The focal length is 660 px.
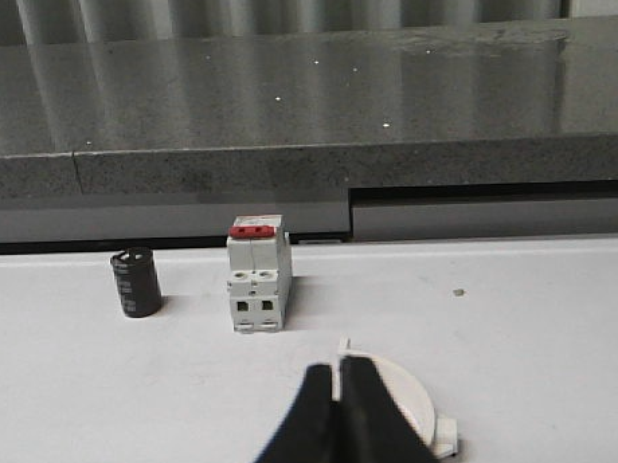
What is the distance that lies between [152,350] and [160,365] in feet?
0.067

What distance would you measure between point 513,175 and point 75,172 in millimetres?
369

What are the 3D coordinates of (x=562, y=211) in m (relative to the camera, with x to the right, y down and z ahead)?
(0.217, -0.017, 0.561)

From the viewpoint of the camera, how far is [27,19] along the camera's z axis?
1.111m

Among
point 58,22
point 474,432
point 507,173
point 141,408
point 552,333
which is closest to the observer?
point 474,432

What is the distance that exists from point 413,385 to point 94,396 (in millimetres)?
200

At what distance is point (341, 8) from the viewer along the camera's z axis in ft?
3.537

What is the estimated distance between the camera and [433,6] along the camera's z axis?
1.064 m

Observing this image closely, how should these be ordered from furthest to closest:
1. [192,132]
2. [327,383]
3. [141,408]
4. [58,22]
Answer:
[58,22]
[192,132]
[141,408]
[327,383]

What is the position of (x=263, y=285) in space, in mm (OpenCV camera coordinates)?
(-31, 37, 460)

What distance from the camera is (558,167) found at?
1.754ft

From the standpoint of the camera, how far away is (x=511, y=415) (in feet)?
1.230

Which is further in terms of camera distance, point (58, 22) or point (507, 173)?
point (58, 22)

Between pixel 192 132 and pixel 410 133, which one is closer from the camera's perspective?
pixel 410 133

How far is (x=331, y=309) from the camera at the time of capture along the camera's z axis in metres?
0.494

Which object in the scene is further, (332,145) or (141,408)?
(332,145)

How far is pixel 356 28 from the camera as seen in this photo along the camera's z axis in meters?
1.096

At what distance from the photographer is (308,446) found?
84 mm

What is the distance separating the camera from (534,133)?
53.4 cm

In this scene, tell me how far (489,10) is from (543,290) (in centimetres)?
68.1

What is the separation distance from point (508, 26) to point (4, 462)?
0.902m

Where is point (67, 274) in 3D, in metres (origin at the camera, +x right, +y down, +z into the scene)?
(-0.206, 0.037, 0.577)
